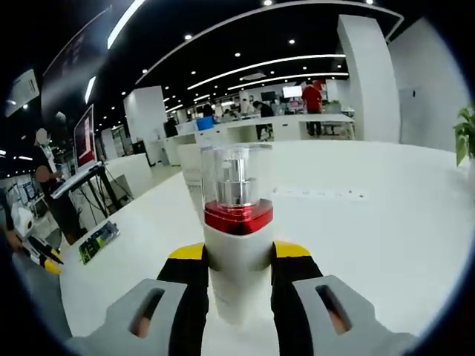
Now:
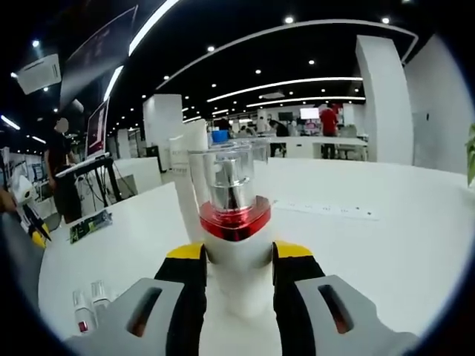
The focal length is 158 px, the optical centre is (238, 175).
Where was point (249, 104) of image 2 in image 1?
[230, 87]
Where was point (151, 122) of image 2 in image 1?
[133, 117]
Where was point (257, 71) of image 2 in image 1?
[237, 54]
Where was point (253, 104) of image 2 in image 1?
[234, 87]
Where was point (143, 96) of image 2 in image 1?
[123, 93]
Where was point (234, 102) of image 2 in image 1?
[215, 87]
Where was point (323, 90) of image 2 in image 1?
[304, 68]
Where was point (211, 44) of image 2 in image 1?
[188, 31]
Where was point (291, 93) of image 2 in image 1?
[272, 72]
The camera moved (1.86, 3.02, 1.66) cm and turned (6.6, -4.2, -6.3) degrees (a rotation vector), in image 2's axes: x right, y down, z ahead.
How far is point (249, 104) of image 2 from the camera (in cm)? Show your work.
Same point in image 1: (230, 87)
Lens distortion: too large to triangulate
Depth by eye: about 532.7 cm
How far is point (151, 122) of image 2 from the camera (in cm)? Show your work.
Same point in image 1: (133, 117)
Lens distortion: too large to triangulate
Depth by eye: about 411.6 cm
